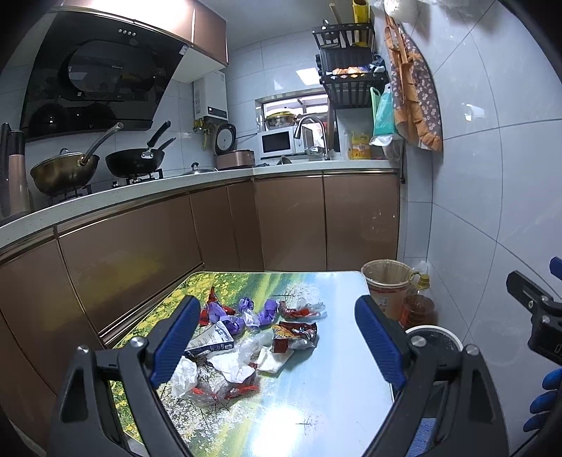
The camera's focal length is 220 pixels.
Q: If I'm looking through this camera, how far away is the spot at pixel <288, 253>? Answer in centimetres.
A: 143.9cm
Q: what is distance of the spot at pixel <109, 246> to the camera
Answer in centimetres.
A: 48.8cm
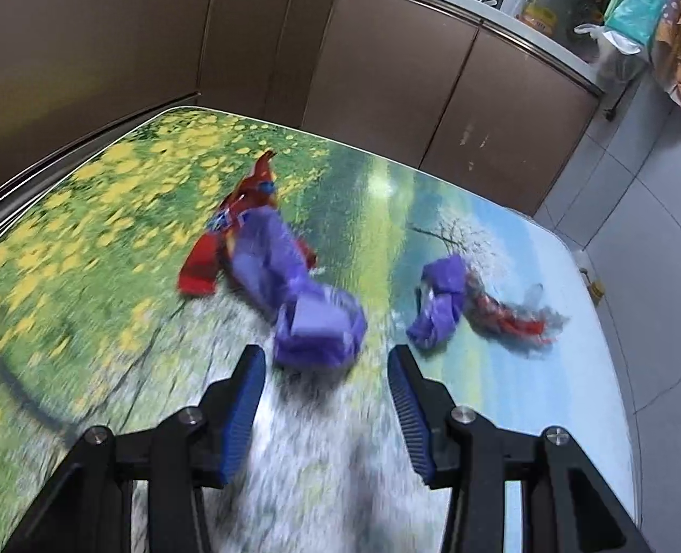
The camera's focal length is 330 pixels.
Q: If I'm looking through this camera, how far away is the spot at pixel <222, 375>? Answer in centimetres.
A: 16.1cm
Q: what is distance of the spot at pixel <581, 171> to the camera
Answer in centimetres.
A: 77.1cm
